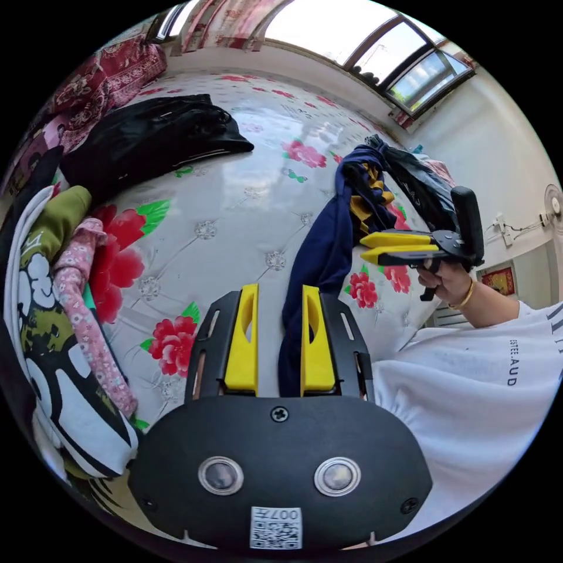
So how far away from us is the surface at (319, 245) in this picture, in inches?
10.7 inches
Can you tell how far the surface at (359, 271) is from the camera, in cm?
30.8 centimeters
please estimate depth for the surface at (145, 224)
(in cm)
18.0 centimeters
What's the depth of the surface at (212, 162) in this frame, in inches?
9.8 inches
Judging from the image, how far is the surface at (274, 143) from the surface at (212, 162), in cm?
19.1 centimeters
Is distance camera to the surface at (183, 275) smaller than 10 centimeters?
no
